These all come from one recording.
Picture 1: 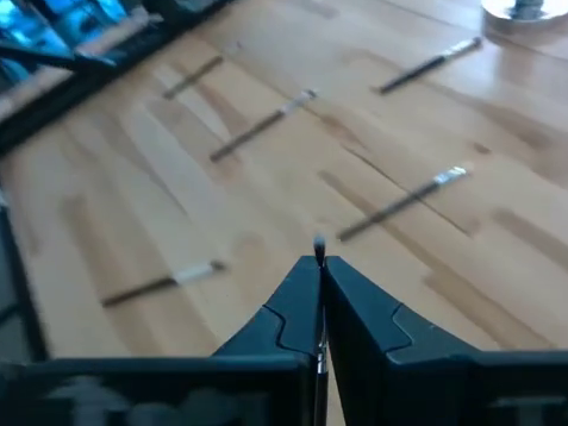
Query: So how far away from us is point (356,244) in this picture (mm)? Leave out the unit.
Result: 356
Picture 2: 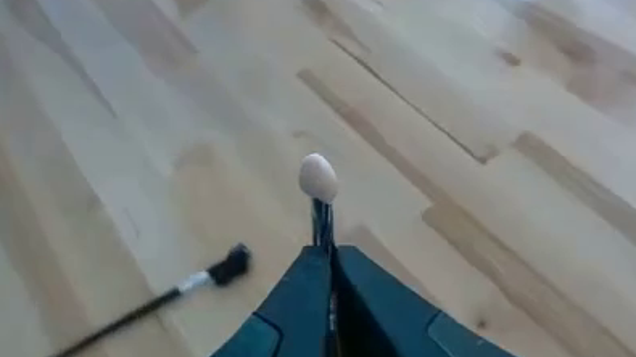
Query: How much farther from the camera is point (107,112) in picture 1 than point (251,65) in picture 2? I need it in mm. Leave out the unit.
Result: 159
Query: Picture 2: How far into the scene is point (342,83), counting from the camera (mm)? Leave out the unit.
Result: 410
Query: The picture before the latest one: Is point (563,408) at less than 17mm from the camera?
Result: no
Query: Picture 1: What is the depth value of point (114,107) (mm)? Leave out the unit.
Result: 593
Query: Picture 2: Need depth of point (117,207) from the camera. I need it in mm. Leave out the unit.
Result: 374
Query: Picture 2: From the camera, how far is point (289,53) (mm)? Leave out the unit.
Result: 433
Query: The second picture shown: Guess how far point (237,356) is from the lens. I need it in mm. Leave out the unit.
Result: 62
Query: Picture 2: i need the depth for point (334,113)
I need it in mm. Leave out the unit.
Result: 396
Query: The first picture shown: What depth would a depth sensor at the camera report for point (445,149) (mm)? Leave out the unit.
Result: 384
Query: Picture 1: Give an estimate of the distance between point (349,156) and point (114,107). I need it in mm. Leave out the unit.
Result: 387
